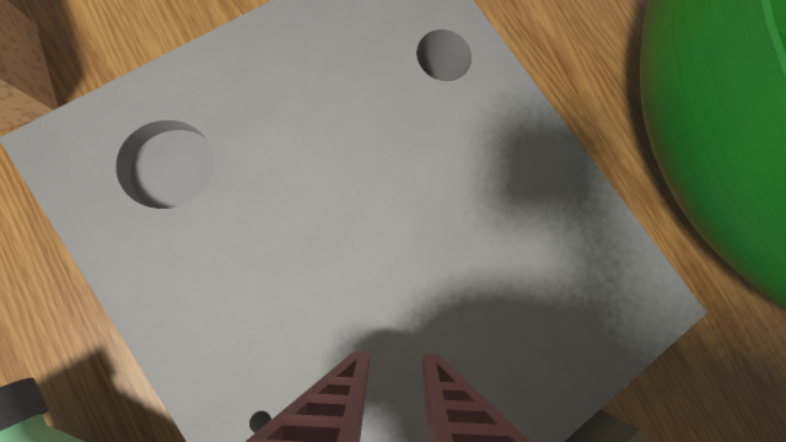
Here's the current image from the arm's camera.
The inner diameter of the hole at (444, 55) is 2.4 centimeters.
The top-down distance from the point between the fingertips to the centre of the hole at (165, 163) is 10.9 centimeters.
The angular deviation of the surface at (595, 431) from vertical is 0°.
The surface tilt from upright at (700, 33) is 6°.
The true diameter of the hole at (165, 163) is 3.5 centimeters.
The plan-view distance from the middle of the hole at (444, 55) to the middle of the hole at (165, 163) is 12.1 centimeters.
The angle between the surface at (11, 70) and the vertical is 0°.
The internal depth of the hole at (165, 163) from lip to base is 1.0 centimeters.
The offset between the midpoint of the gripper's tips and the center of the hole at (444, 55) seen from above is 12.3 centimeters.
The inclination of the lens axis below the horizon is 79°.
